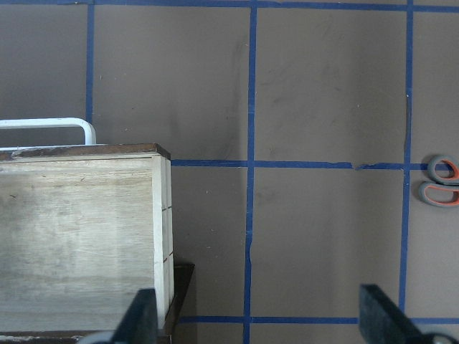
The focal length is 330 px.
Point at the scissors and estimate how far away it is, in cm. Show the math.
Pixel: (447, 183)
Endpoints: (438, 155), (438, 206)
Span in pixels = 206 - 155 = 51 px
Actual span: about 7.7 cm
Depth = focal length * actual span / span in pixels = 330 * 7.7 / 51 = 49.8 cm
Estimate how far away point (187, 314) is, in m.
0.51
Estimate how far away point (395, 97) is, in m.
0.50
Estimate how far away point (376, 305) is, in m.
0.13
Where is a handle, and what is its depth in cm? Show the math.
Pixel: (432, 173)
Endpoints: (443, 155), (443, 184)
Span in pixels = 184 - 155 = 29 px
Actual span: about 4.4 cm
Depth = focal length * actual span / span in pixels = 330 * 4.4 / 29 = 50.1 cm
